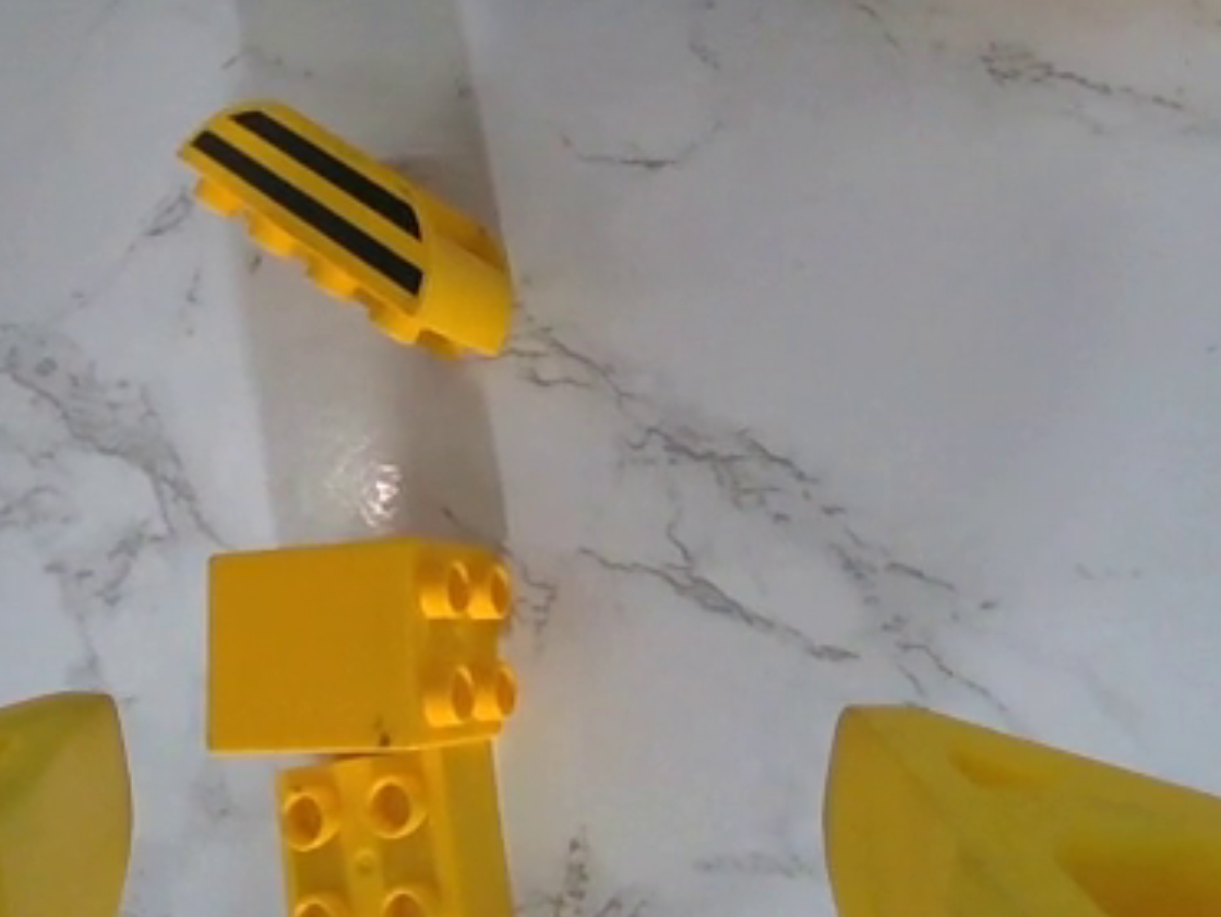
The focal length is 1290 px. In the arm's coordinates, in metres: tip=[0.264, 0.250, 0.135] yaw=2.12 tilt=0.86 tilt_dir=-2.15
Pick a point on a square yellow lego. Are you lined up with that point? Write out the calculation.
Square yellow lego: pixel (358, 650)
Where the gripper would land, going straight down: (833, 736)
Error right in the image ~ -0.064 m
Error up in the image ~ 0.012 m
Image right, in the arm's axes = (cos(yaw), sin(yaw)) = (cos(2.12), sin(2.12)) = (-0.522, 0.853)
Image up, in the arm's axes = (-sin(yaw), cos(yaw)) = (-0.853, -0.522)
Move = error right * image right + error up * image up = -0.064 * (-0.522, 0.853) + 0.012 * (-0.853, -0.522) = (0.023, -0.061) m
Target = tip + move = (0.264, 0.250) + (0.023, -0.061) = (0.287, 0.189) m
Distance to move = sqrt(0.023**2 + (-0.061)**2) = 0.065 m
Lined up (within 0.02 m)? 0.065 >= 0.02, so no
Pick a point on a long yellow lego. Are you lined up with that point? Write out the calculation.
Long yellow lego: pixel (381, 902)
Where the gripper would land, going straight down: (833, 736)
Error right in the image ~ -0.065 m
Error up in the image ~ -0.024 m
Image right, in the arm's axes = (cos(yaw), sin(yaw)) = (cos(2.12), sin(2.12)) = (-0.522, 0.853)
Image up, in the arm's axes = (-sin(yaw), cos(yaw)) = (-0.853, -0.522)
Move = error right * image right + error up * image up = -0.065 * (-0.522, 0.853) + (-0.024) * (-0.853, -0.522) = (0.054, -0.043) m
Target = tip + move = (0.264, 0.250) + (0.054, -0.043) = (0.318, 0.207) m
Distance to move = sqrt(0.054**2 + (-0.043)**2) = 0.069 m
Lined up (within 0.02 m)? 0.069 >= 0.02, so no
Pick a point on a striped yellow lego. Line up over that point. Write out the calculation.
Striped yellow lego: pixel (345, 230)
Where the gripper would land, going straight down: (833, 736)
Error right in the image ~ -0.068 m
Error up in the image ~ 0.081 m
Image right, in the arm's axes = (cos(yaw), sin(yaw)) = (cos(2.12), sin(2.12)) = (-0.522, 0.853)
Image up, in the arm's axes = (-sin(yaw), cos(yaw)) = (-0.853, -0.522)
Move = error right * image right + error up * image up = -0.068 * (-0.522, 0.853) + 0.081 * (-0.853, -0.522) = (-0.034, -0.100) m
Target = tip + move = (0.264, 0.250) + (-0.034, -0.100) = (0.230, 0.150) m
Distance to move = sqrt((-0.034)**2 + (-0.100)**2) = 0.106 m
Lined up to begin with (within 0.02 m)? 0.106 >= 0.02, so no
